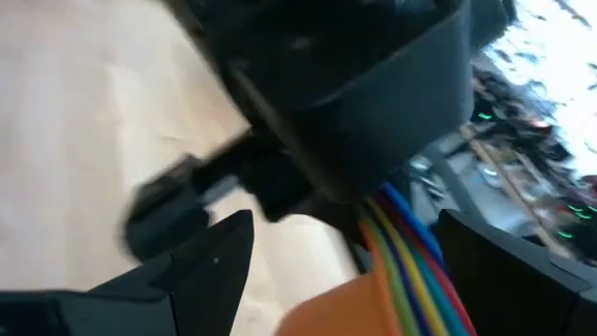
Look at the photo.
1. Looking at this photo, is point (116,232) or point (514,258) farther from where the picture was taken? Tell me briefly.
Of the pair point (116,232) and point (514,258), the one farther out is point (116,232).
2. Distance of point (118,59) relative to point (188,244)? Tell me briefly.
Taking depth into account, point (188,244) and point (118,59) are 0.41 m apart.
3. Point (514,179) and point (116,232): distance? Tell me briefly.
Between point (514,179) and point (116,232), the distance is 2.83 m.
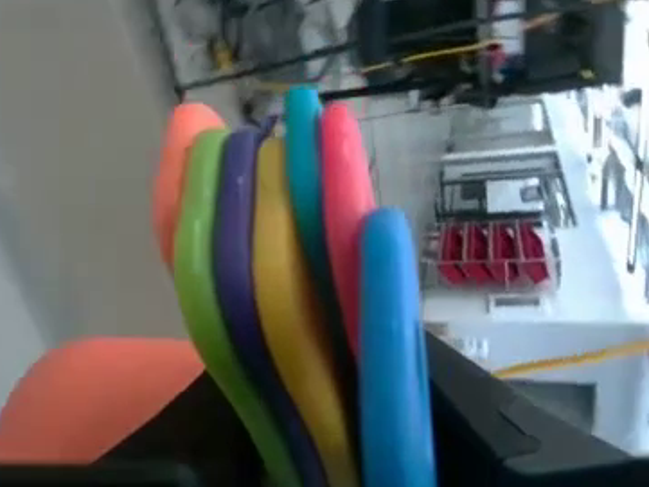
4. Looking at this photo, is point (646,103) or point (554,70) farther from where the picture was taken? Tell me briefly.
Of the pair point (646,103) and point (554,70), the one farther out is point (646,103).
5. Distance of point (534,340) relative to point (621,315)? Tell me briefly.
Taking depth into account, point (621,315) and point (534,340) are 0.64 m apart.
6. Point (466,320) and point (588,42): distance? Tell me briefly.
Between point (466,320) and point (588,42), the distance is 3.05 m.
